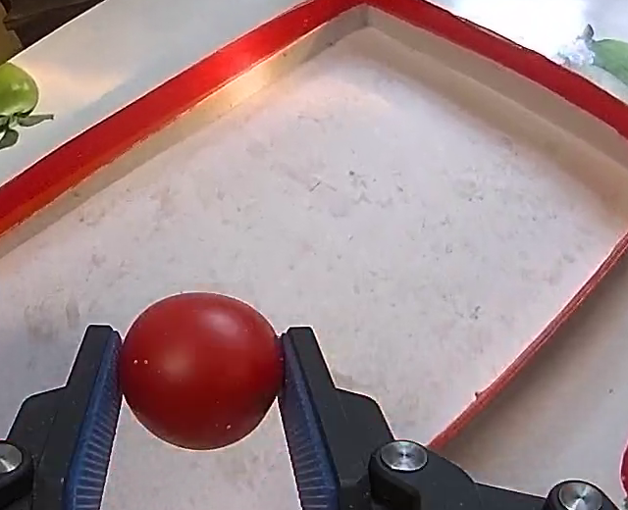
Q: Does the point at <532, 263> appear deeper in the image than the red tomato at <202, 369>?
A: Yes.
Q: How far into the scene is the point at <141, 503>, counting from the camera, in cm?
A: About 19.0 centimetres.
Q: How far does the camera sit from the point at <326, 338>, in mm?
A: About 222 millimetres.
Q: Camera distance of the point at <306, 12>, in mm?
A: About 309 millimetres.
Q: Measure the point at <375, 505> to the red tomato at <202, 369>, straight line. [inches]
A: About 1.6 inches.
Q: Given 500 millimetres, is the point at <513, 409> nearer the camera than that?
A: Yes.
